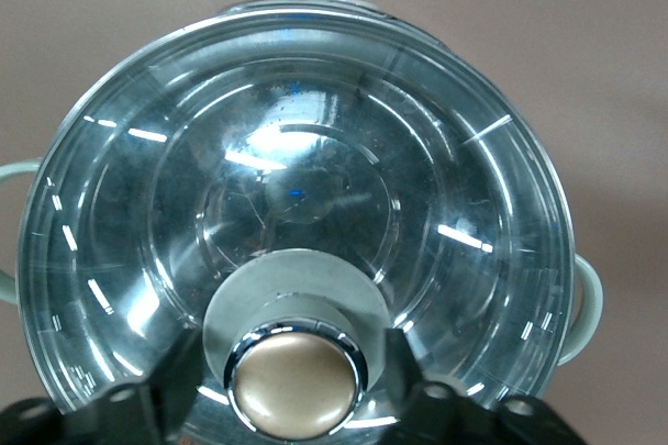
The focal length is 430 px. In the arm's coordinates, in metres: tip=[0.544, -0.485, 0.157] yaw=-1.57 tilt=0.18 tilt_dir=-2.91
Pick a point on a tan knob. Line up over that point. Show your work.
Tan knob: at (293, 385)
Going straight down, the gripper lands at: (293, 347)
Error right in the image ~ 0.001 m
Error up in the image ~ 0.008 m, ignoring height (the point only appears below the landing spot because of the viewpoint)
Image right, in the arm's axes = (cos(yaw), sin(yaw)) = (cos(-1.57), sin(-1.57)) = (0.001, -1.000)
Image up, in the arm's axes = (-sin(yaw), cos(yaw)) = (1.000, 0.001)
Move = error right * image right + error up * image up = 0.001 * (0.001, -1.000) + 0.008 * (1.000, 0.001) = (0.008, -0.001) m
Goal = tip + move = (0.544, -0.485) + (0.008, -0.001) = (0.552, -0.486) m
Distance to move = sqrt(0.008**2 + (-0.001)**2) = 0.008 m
Already lined up (within 0.02 m)? 0.008 < 0.02, so yes
